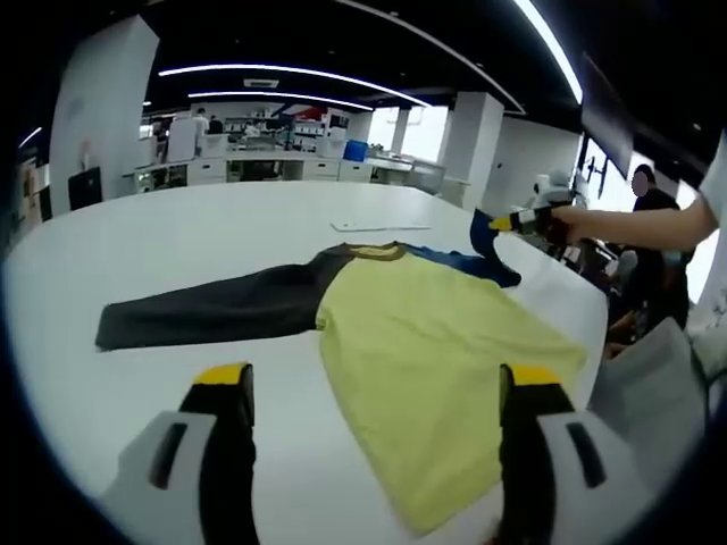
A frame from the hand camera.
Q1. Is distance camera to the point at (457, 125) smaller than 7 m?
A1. yes

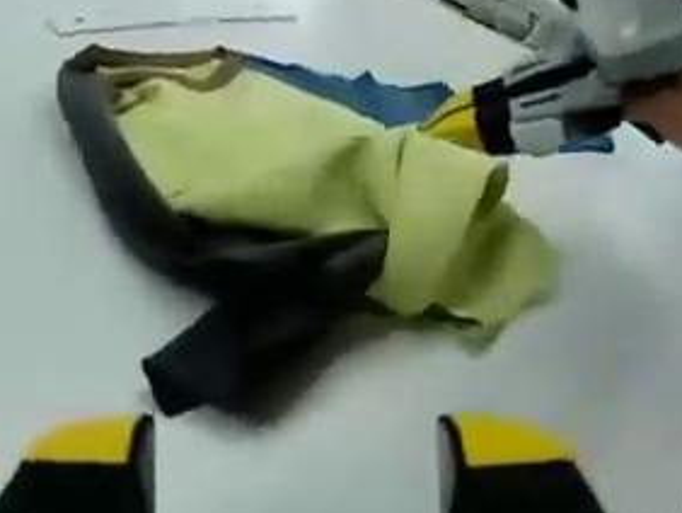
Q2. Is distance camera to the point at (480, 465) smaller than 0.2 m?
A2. yes

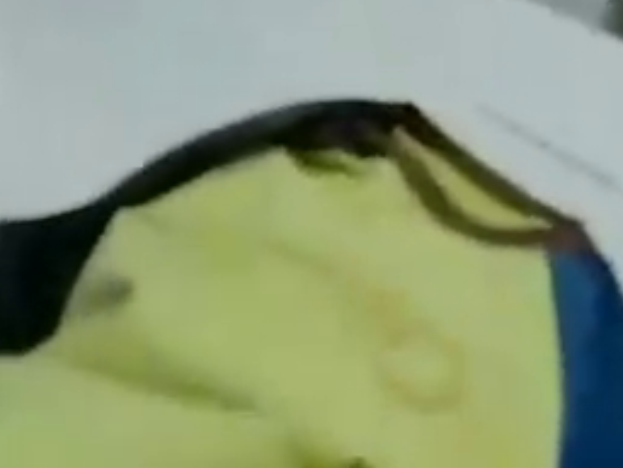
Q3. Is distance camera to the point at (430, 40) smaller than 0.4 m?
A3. no

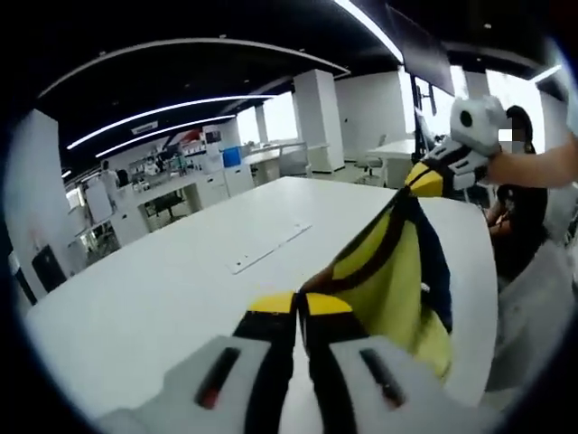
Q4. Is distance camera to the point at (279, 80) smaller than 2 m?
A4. no

